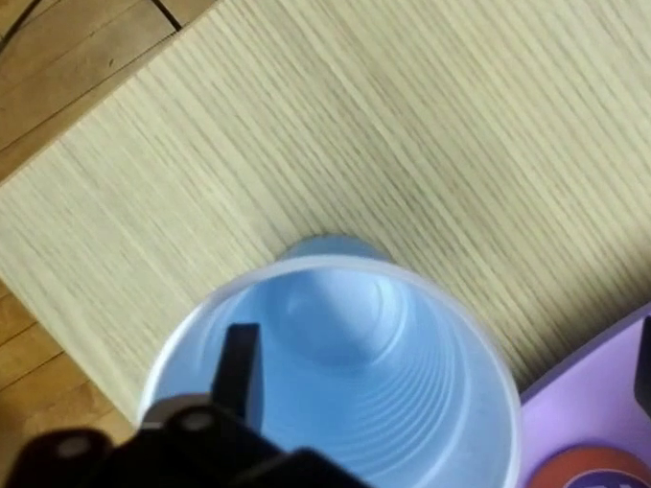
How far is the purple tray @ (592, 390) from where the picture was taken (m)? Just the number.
0.286
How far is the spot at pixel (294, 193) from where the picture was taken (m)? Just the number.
0.273
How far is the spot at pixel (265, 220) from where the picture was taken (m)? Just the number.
0.275
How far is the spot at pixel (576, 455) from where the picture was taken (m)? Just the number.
0.282
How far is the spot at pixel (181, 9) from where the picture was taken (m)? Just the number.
0.952
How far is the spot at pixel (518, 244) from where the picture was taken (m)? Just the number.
0.276
